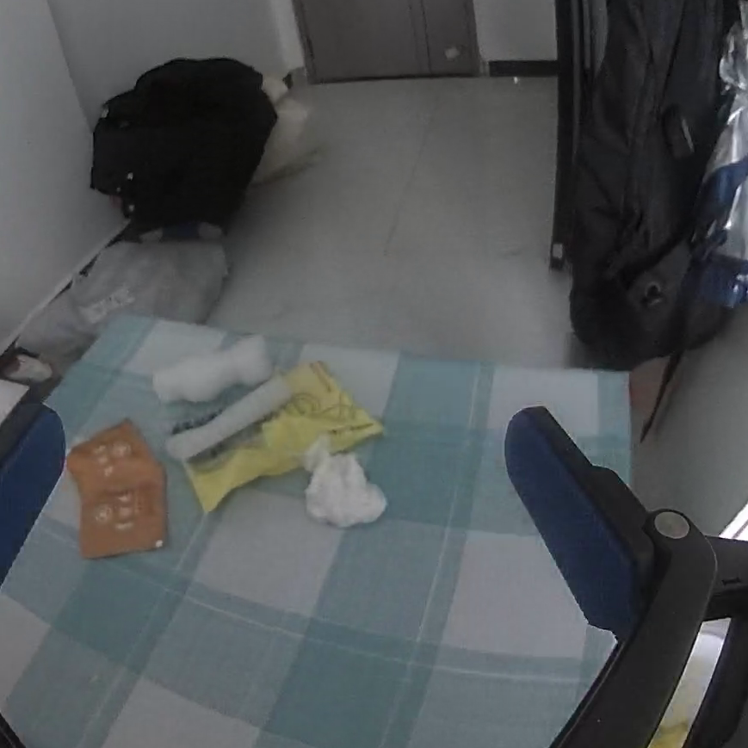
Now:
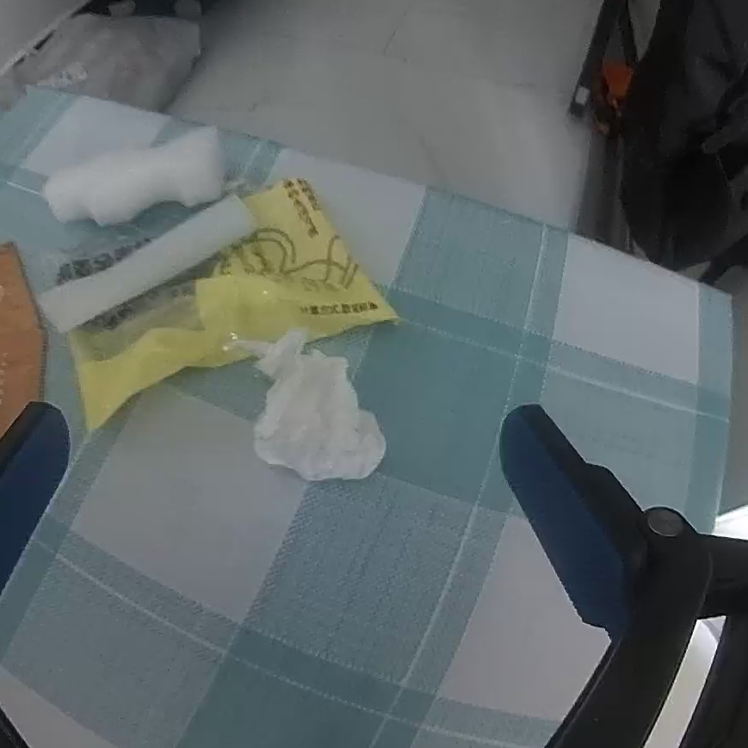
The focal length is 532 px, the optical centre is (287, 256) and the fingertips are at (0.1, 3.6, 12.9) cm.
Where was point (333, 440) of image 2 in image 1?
[353, 497]
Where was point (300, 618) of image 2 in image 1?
[346, 607]
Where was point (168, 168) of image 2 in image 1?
[234, 363]
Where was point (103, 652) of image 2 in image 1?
[219, 651]
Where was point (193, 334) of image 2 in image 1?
[264, 453]
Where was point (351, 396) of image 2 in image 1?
[360, 471]
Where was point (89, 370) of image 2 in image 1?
[201, 480]
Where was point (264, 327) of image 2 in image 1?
[306, 443]
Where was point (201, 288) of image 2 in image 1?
[265, 428]
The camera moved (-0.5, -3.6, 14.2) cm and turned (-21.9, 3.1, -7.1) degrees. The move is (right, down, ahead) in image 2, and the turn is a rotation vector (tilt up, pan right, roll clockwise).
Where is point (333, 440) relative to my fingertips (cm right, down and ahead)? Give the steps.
In image 1: (353, 497)
Lens distortion: too large to triangulate
Depth ≈ 16.4 cm
Right of the camera ≈ 1.5 cm
Down from the camera ≈ 5.9 cm
From the fingertips = (right, down, depth) - fingertips = (1.5, 5.9, 16.4) - (0.1, 3.6, 12.9) = (1.4, 2.3, 3.5) cm
Between the fingers? no
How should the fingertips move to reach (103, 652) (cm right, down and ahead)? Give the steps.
In image 1: (219, 651)
Lens distortion: large, but it mostly cancels out here
Corrected for the turn = (219, 651) rotated by (21.9, -3.1, 7.1) degrees = (174, 387)
Parallax in y = 387 - 652 = -265 px
Pixels from centre = 387 - 256 = 131 px
Depth = (focal length × move down - pixels from centre × move ahead) / parallax = (532 × (-3.6) - 131 × 14.2) / (-265) = (-1915.2 - 1860.2) / (-265) = -3775.4 / (-265) = 14.2 cm
Right of the camera ≈ -6.6 cm
Down from the camera ≈ 14.1 cm
From the fingertips = (right, down, depth) - fingertips = (-6.6, 14.1, 14.2) - (0.1, 3.6, 12.9) = (-6.7, 10.5, 1.3) cm
Between the fingers? no
